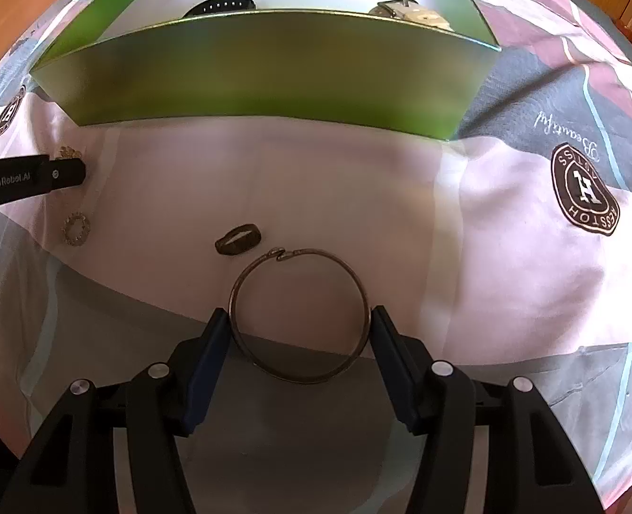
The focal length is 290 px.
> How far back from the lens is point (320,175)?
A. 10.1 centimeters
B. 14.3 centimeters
B
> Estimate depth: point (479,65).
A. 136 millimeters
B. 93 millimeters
B
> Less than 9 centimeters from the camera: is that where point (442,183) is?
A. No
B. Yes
A
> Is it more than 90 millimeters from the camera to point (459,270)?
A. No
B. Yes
B
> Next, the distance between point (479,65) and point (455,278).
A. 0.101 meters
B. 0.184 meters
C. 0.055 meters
A
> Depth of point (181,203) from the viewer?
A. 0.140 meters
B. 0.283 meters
A
